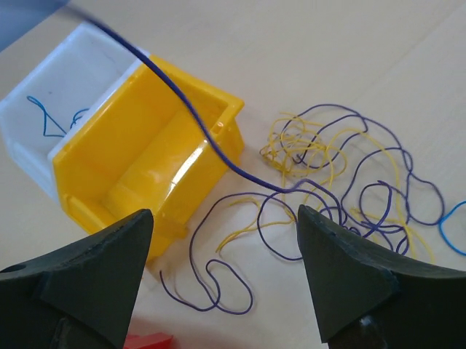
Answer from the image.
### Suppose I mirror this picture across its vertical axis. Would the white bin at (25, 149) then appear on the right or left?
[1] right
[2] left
1

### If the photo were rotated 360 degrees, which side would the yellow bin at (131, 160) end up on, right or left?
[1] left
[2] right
1

